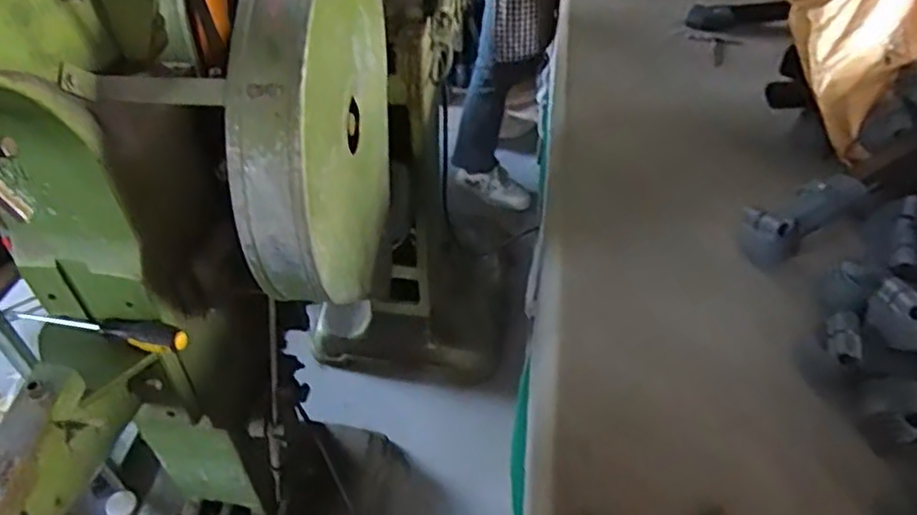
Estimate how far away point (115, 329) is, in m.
0.770
